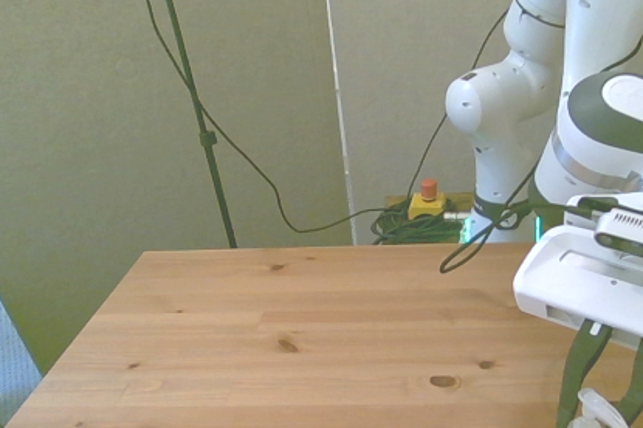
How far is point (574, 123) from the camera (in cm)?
51.5
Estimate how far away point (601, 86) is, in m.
0.513
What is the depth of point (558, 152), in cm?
55.0
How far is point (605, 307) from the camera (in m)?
0.477
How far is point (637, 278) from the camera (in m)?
0.487
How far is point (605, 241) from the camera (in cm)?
50.0
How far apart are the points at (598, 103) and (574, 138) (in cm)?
3.5
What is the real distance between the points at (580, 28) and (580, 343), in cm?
36.2
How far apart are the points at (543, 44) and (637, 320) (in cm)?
34.7
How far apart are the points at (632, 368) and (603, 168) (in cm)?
17.8
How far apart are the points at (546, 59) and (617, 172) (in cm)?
20.3
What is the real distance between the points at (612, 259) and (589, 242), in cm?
2.4
